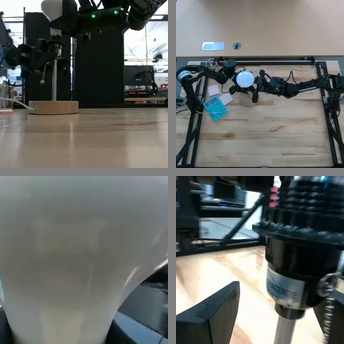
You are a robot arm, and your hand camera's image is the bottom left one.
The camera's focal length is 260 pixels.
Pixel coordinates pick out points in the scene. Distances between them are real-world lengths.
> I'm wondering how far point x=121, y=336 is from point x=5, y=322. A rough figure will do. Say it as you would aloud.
Four centimetres.
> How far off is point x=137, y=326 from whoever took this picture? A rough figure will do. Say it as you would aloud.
Nine centimetres.
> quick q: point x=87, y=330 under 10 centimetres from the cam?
Yes.
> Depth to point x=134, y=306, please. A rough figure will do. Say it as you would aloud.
Eighteen centimetres.
